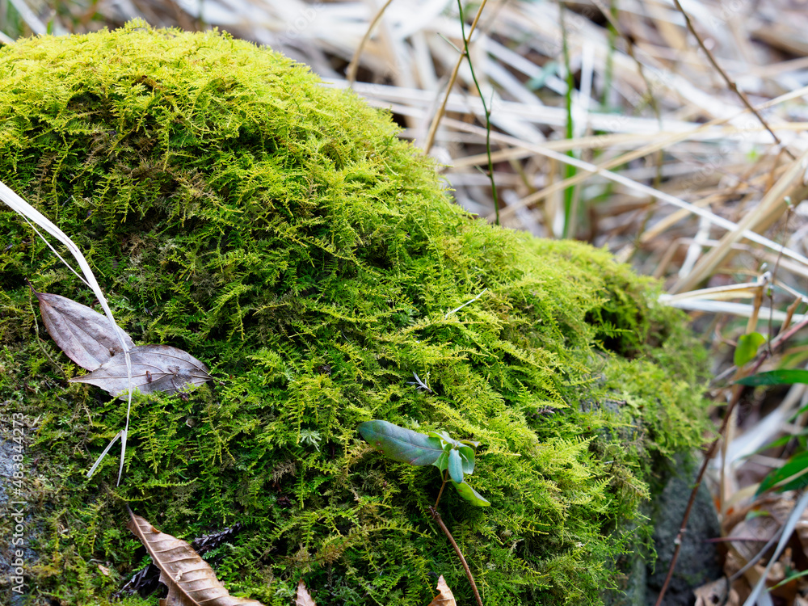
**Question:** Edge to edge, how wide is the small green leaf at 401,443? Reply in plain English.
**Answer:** About 1.0 centimeters, judging by the image.

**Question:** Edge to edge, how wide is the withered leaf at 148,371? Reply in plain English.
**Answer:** About 1.5 centimeters, judging by the image.

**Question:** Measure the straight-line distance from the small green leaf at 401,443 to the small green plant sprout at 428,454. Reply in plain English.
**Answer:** Close to 0.9 centimeters.

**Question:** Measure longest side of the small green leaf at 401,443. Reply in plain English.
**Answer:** I'd put the small green leaf at 401,443 at 2.7 centimeters.

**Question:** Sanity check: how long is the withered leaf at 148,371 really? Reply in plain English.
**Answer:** I'd guess 4.4 centimeters.

